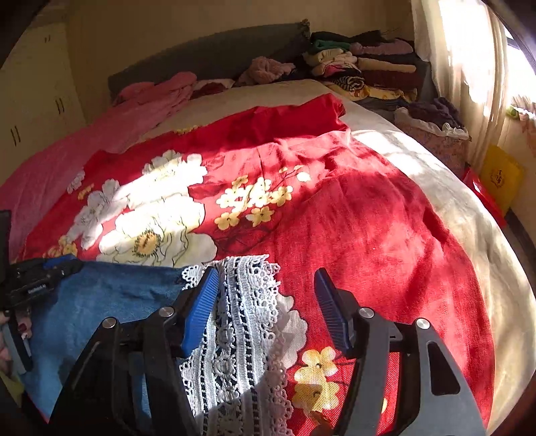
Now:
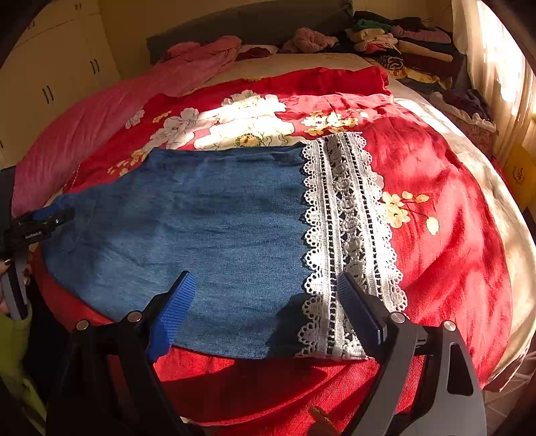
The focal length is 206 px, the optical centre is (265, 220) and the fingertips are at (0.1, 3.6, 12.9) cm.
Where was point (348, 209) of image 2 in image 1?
[229, 405]
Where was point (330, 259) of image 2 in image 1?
out of view
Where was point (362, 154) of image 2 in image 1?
[260, 310]
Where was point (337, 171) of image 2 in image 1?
[221, 338]
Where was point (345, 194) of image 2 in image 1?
[226, 382]
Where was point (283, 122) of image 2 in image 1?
[194, 205]
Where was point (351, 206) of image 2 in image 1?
[232, 402]
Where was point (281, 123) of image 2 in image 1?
[191, 206]
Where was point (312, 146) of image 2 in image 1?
[195, 285]
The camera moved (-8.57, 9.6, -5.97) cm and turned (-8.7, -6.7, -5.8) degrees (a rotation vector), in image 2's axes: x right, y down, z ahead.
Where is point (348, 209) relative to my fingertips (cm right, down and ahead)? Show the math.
In image 1: (229, 405)
Lens distortion: too large to triangulate
Depth ~ 15.4 cm
Right of the camera ~ 6.6 cm
Down from the camera ~ -0.9 cm
Offset = (right, down, depth) - fingertips = (6.6, -0.9, 15.4) - (0.1, 3.6, 12.9) = (6.5, -4.5, 2.5) cm
Between the fingers? no
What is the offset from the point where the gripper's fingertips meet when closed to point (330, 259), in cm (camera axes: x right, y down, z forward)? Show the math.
In image 1: out of view, so can't triangulate
Depth ~ 13.9 cm
Right of the camera ~ 4.6 cm
Down from the camera ~ 2.7 cm
Offset = (right, down, depth) - fingertips = (4.6, 2.7, 13.9) - (0.1, 3.6, 12.9) = (4.5, -0.9, 1.0) cm
Between the fingers? maybe
